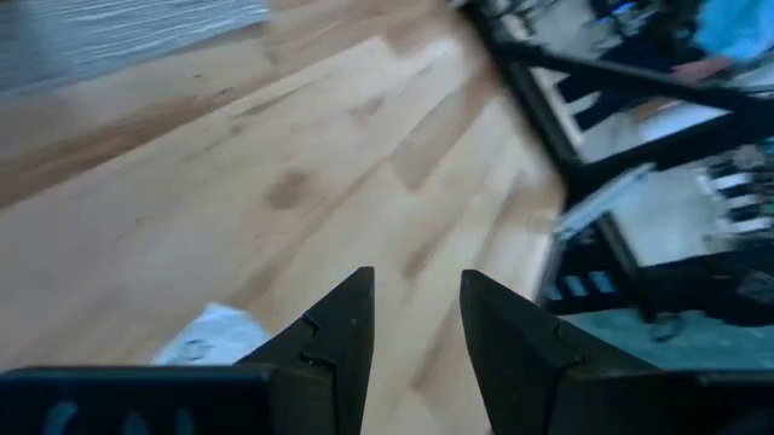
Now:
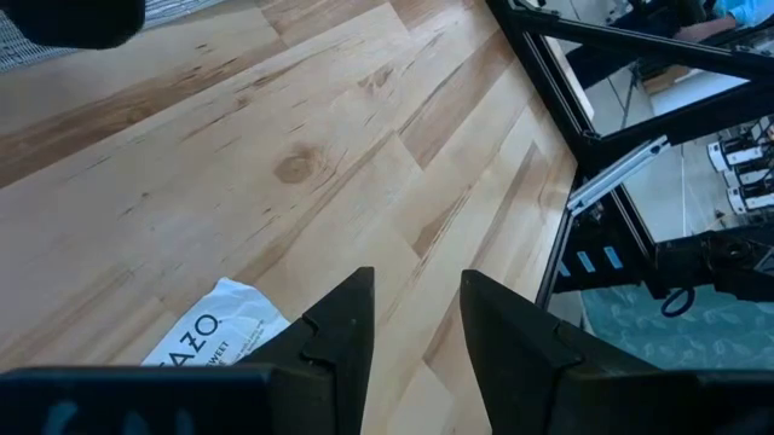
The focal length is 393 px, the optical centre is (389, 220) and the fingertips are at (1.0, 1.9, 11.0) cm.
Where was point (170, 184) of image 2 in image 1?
[165, 210]
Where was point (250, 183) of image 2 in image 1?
[243, 209]
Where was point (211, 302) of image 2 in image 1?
[199, 327]
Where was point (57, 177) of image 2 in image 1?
[55, 200]
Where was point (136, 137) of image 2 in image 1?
[133, 162]
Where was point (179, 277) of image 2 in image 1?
[170, 301]
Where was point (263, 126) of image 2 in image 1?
[256, 153]
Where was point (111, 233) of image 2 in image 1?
[106, 257]
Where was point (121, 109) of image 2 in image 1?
[119, 136]
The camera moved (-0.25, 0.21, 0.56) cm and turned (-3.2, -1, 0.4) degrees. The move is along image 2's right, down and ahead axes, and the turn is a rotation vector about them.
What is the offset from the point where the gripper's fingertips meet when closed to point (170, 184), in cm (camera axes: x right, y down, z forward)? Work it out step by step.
Match in image 1: (165, 210)
Lens distortion: small
Corrected for the turn = (165, 210) rotated by (3.2, 1, -0.4) degrees = (173, 190)
Disparity in y = 190 - 184 = 6 px, too small to triangulate
Depth ≈ 19.7 cm
Right of the camera = (x - centre x) * depth / focal length = (170 - 389) * 19.7 / 393 = -11.0 cm
Down from the camera = (y - centre y) * depth / focal length = (184 - 220) * 19.7 / 393 = -1.8 cm
From the fingertips = (right, down, depth) - fingertips = (-11.0, -1.8, 19.7) - (1.0, 1.9, 11.0) = (-12.0, -3.7, 8.7) cm
Between the fingers? no
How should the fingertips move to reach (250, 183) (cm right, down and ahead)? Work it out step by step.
Match in image 1: (243, 209)
Lens distortion: small
Corrected for the turn = (243, 209) rotated by (3.2, 1, -0.4) degrees = (250, 188)
Disparity in y = 188 - 183 = 5 px, too small to triangulate
Depth ≈ 22.6 cm
Right of the camera = (x - centre x) * depth / focal length = (250 - 389) * 22.6 / 393 = -8.0 cm
Down from the camera = (y - centre y) * depth / focal length = (183 - 220) * 22.6 / 393 = -2.1 cm
From the fingertips = (right, down, depth) - fingertips = (-8.0, -2.1, 22.6) - (1.0, 1.9, 11.0) = (-9.0, -4.0, 11.6) cm
Between the fingers? no
